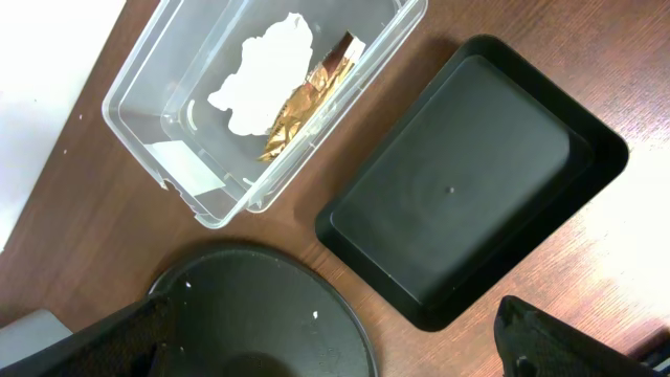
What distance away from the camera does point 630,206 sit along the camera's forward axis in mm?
343

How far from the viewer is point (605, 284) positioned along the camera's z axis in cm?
36.0

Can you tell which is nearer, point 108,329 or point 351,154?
point 108,329

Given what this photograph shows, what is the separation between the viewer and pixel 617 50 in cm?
32.6

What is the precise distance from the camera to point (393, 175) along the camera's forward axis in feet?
1.298

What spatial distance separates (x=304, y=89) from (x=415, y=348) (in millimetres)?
341

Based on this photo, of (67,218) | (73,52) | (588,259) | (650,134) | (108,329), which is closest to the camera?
(108,329)

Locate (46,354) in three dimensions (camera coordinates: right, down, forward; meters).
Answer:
(-0.052, 0.030, 0.061)

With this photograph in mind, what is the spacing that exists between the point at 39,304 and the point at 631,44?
0.900m

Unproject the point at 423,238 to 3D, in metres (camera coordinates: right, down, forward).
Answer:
(0.107, 0.059, 0.398)

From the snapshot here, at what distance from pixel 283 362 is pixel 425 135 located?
362mm

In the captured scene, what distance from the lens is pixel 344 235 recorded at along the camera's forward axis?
422mm

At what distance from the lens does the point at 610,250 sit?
1.161ft

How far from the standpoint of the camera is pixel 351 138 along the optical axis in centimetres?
40.4

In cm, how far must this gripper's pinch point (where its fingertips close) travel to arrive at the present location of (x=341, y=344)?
39.0

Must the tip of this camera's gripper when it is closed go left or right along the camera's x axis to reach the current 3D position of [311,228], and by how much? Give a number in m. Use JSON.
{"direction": "left", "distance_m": 0.026}

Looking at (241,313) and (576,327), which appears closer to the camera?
(576,327)

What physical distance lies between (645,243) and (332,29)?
1.315 ft

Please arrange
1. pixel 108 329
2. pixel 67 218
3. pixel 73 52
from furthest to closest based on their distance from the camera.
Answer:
1. pixel 67 218
2. pixel 73 52
3. pixel 108 329

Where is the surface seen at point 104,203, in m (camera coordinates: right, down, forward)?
(-0.347, 0.025, 0.513)

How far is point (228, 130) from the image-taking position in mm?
436

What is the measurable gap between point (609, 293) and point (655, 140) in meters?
0.164

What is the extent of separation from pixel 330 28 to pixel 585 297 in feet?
1.348

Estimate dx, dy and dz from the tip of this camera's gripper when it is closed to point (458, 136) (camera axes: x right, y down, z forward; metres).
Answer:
(0.138, -0.090, 0.276)

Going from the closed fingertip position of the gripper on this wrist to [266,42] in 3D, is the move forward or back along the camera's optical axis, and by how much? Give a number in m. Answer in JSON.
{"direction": "forward", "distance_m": 0.254}

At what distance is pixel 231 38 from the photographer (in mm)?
417

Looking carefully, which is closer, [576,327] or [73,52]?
[576,327]
